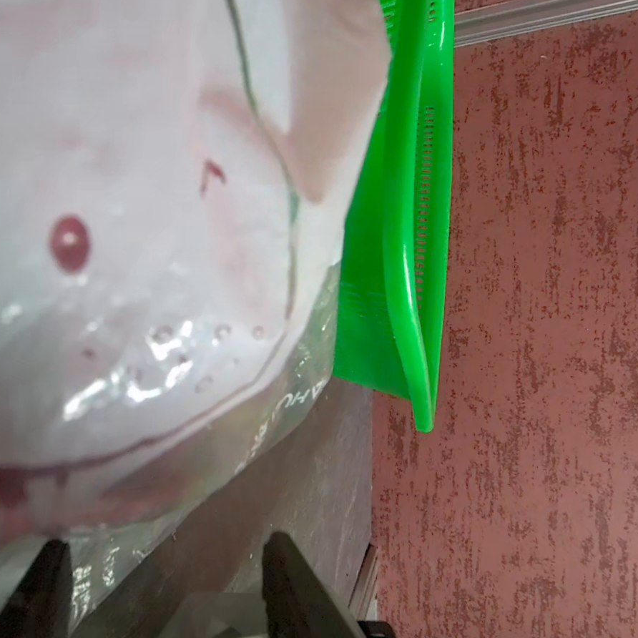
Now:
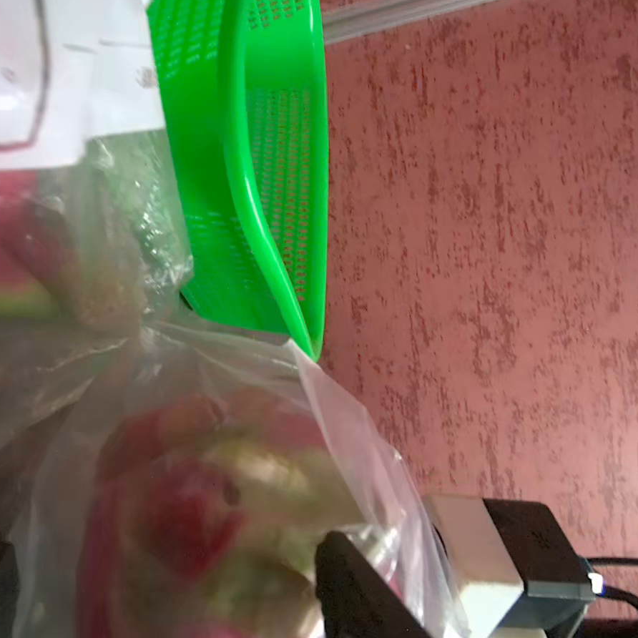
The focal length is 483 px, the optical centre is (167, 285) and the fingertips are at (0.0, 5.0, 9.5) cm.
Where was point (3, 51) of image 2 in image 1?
[254, 309]
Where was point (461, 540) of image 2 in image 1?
out of view
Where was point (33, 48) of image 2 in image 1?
[282, 289]
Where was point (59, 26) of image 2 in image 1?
[305, 251]
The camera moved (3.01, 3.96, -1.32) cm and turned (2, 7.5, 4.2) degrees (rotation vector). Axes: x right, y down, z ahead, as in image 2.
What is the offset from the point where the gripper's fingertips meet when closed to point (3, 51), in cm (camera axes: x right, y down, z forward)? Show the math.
In image 1: (254, 309)
Lens distortion: small
Corrected for the turn = (254, 309) rotated by (-2, -7.5, -4.2) degrees = (192, 321)
Parallax in y = 321 - 51 = 270 px
Pixels from centre = 321 - 285 = 36 px
Depth = (focal length * move down - pixels from centre * move ahead) / parallax = (483 * 3.96 - 36 * (-1.32)) / 270 = (1912.68 - (-47.52)) / 270 = 1960.2 / 270 = 7.3 cm
Right of the camera: about -2.5 cm
Down from the camera: about -3.3 cm
From the fingertips = (right, down, depth) - fingertips = (-2.5, -3.3, 7.3) - (0.0, 5.0, 9.5) = (-2.5, -8.3, -2.2) cm
Would the fingertips close on that exact spot? no
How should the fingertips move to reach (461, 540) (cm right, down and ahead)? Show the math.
In image 1: out of view, so can't triangulate
Estimated depth: about 16.5 cm
Right of the camera: about 10.1 cm
Down from the camera: about 8.2 cm
From the fingertips = (right, down, depth) - fingertips = (10.1, 8.2, 16.5) - (0.0, 5.0, 9.5) = (10.1, 3.2, 7.0) cm
Would the fingertips close on that exact spot? no
